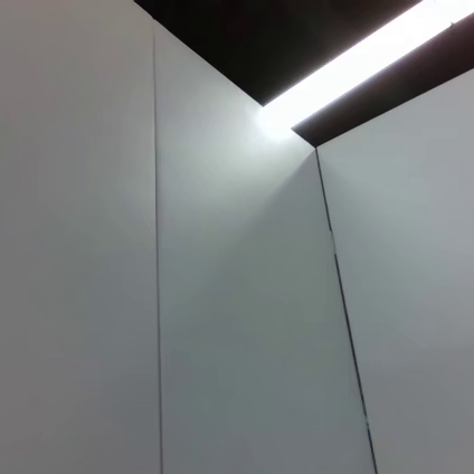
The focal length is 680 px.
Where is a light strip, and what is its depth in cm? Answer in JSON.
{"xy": [426, 19], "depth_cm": 290.3}
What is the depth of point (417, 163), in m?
1.08
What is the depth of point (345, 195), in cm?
118.0
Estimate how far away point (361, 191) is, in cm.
115.4
